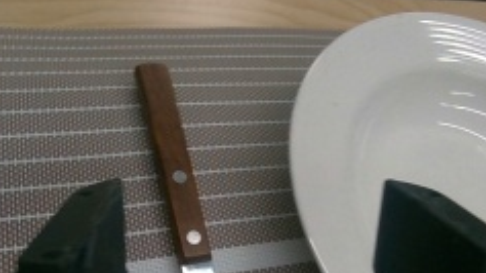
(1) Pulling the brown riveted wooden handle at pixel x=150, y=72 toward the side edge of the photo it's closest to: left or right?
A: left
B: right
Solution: A
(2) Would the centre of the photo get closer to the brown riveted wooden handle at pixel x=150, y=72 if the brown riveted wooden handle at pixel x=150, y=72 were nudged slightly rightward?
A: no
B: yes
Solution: B
